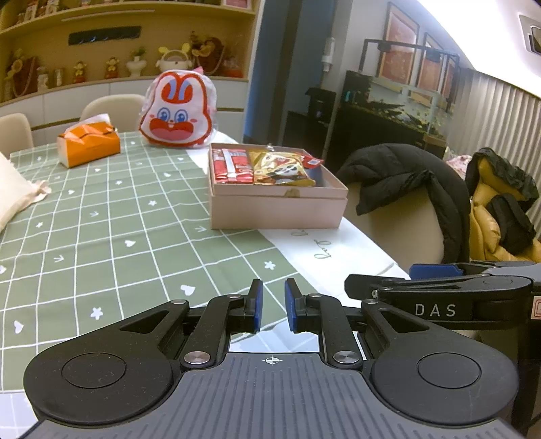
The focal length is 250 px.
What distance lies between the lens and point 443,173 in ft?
1.76

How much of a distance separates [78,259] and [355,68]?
2622 mm

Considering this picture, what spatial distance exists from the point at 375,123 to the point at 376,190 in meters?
1.56

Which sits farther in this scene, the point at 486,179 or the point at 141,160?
the point at 486,179

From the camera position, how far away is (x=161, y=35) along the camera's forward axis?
1165 millimetres

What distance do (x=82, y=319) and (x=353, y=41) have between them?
8.834 ft

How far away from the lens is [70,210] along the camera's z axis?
315mm

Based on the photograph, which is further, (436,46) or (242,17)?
(436,46)

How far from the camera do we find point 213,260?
288 millimetres

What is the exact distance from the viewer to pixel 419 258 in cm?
57.4

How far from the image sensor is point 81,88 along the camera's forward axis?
36.48 inches

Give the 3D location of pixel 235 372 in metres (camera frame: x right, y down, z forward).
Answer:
(-0.009, 0.037, 0.055)

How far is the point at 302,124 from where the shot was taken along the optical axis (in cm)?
226.7

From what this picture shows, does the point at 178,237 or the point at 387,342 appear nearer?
the point at 387,342

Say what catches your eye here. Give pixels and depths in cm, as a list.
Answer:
- rabbit-face bag [178,110]: 57.0 cm
- yellow panda packet [282,167]: 35.2 cm
- orange tissue box [90,144]: 46.0 cm
- pink box [277,209]: 35.2 cm

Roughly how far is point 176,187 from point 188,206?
72 mm

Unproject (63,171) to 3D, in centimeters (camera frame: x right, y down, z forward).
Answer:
(-47.6, -12.1, 42.6)

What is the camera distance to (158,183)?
1.417 ft
